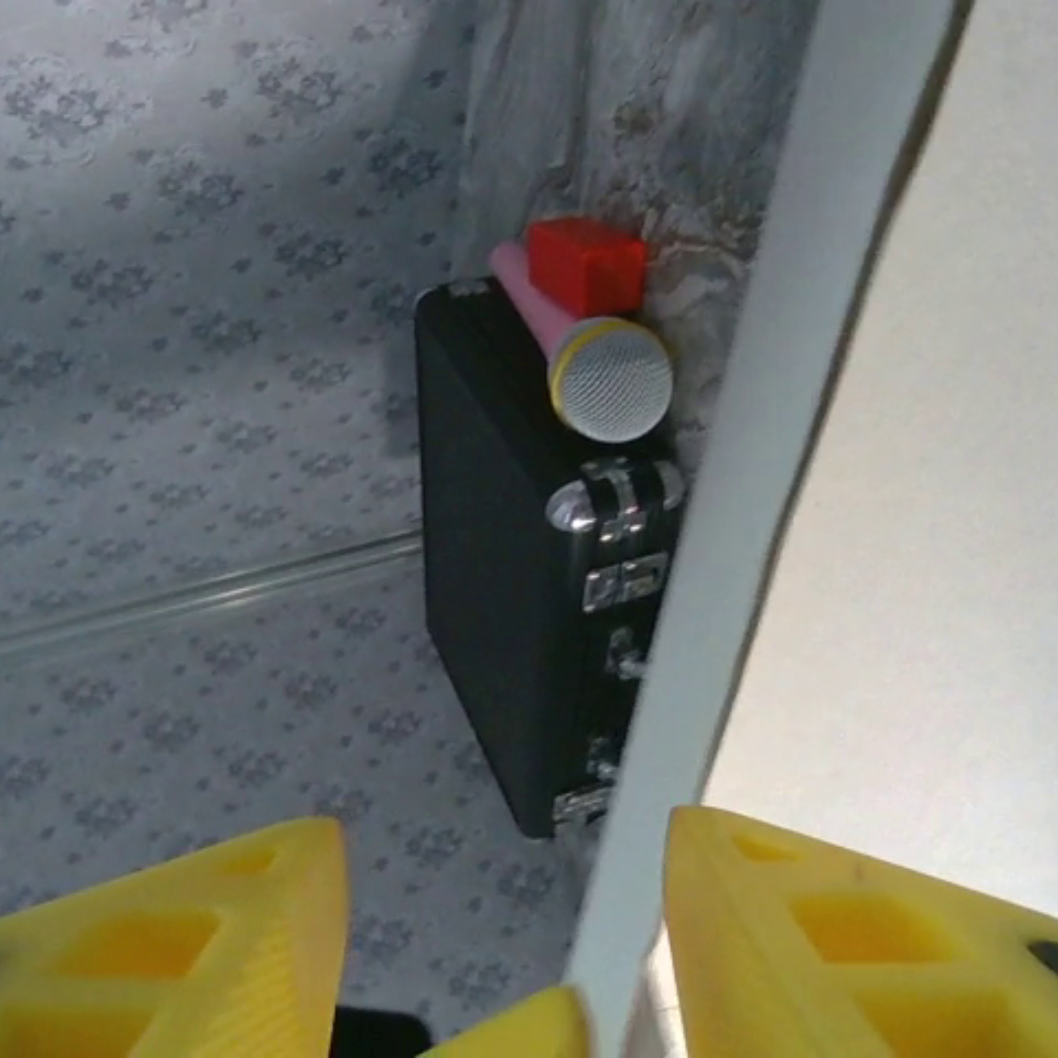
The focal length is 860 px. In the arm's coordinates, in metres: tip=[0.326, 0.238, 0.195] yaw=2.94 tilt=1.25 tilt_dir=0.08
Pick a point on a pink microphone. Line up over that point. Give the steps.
Pink microphone: at (609, 369)
Going straight down, the gripper lands: right of the picture
Error right in the picture ≈ -0.233 m
Error up in the picture ≈ -0.093 m
Picture right, in the arm's axes = (cos(yaw), sin(yaw)) = (cos(2.94), sin(2.94)) = (-0.980, 0.200)
Picture up, in the arm's axes = (-sin(yaw), cos(yaw)) = (-0.200, -0.980)
Move = error right × picture right + error up × picture up = -0.233 × (-0.980, 0.200) + (-0.093) × (-0.200, -0.980) = (0.247, 0.045) m
Goal = tip + move = (0.326, 0.238) + (0.247, 0.045) = (0.573, 0.283) m
Length of the move = √(0.247² + 0.045²) = 0.251 m
Lined up before the move (within 0.02 m)? 0.251 ≥ 0.02, so no
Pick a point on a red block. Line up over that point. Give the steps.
Red block: at (585, 263)
Going straight down, the gripper lands: right of the picture
Error right in the picture ≈ -0.273 m
Error up in the picture ≈ -0.064 m
Picture right, in the arm's axes = (cos(yaw), sin(yaw)) = (cos(2.94), sin(2.94)) = (-0.980, 0.200)
Picture up, in the arm's axes = (-sin(yaw), cos(yaw)) = (-0.200, -0.980)
Move = error right × picture right + error up × picture up = -0.273 × (-0.980, 0.200) + (-0.064) × (-0.200, -0.980) = (0.280, 0.008) m
Goal = tip + move = (0.326, 0.238) + (0.280, 0.008) = (0.606, 0.246) m
Length of the move = √(0.280² + 0.008²) = 0.280 m
Lined up before the move (within 0.02 m)? 0.280 ≥ 0.02, so no
